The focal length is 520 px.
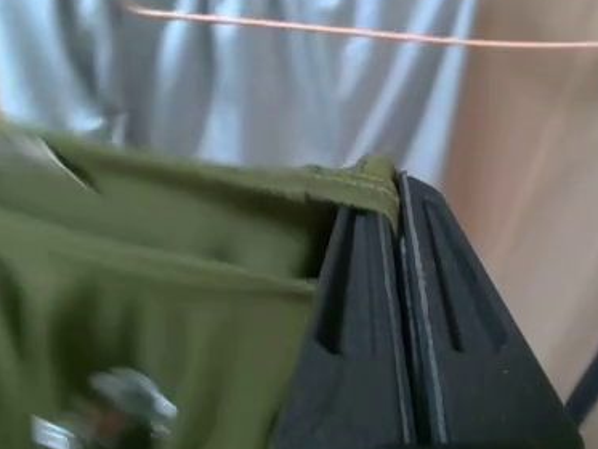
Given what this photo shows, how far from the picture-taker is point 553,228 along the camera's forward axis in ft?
2.031

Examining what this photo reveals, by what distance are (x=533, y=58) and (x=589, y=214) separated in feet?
0.658

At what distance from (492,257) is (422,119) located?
0.215 m

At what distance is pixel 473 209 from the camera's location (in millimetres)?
663

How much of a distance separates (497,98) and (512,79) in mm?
28

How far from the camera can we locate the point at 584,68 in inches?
20.00

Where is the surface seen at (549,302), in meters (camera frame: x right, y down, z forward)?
(0.343, 0.107, 0.677)

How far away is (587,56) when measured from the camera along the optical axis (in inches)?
19.74

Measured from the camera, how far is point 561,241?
0.622 metres

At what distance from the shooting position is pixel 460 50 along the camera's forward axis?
56.7 centimetres

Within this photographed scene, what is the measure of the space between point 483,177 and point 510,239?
96mm

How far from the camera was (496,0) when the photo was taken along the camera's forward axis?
1.699 feet

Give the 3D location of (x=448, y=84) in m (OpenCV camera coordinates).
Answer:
(0.177, -0.166, 0.593)

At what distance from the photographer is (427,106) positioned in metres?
0.624

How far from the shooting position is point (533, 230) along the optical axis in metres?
0.633

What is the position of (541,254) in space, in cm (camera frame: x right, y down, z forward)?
(31.6, 3.9, 64.6)

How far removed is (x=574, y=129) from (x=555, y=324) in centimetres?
29.2
